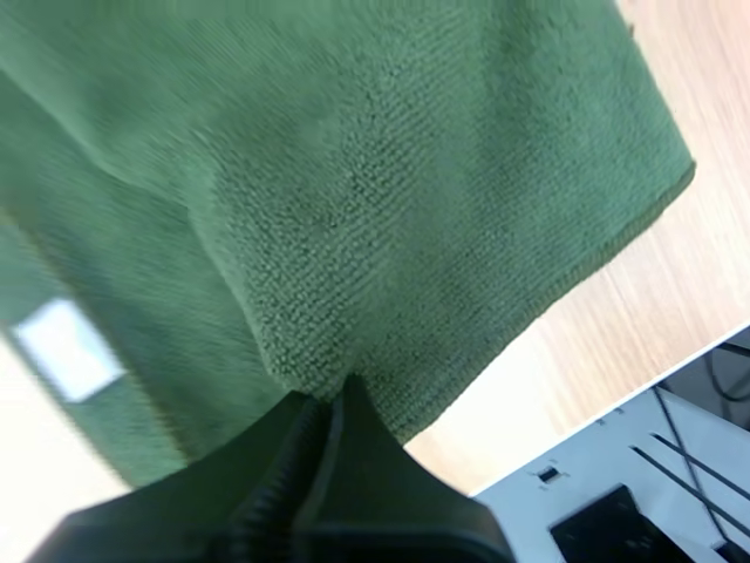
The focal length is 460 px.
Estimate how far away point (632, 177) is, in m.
0.160
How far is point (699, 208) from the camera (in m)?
0.189
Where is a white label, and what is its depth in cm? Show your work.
Location: (66, 347)
Edges: (37, 310), (98, 391)
Span in the image = sqrt((98 - 37)**2 + (391 - 310)**2) = 101 px
Actual span ~ 3.7 cm
Depth = focal length * actual span / span in the image = 460 * 3.7 / 101 = 16.9 cm
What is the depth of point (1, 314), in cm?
16.7
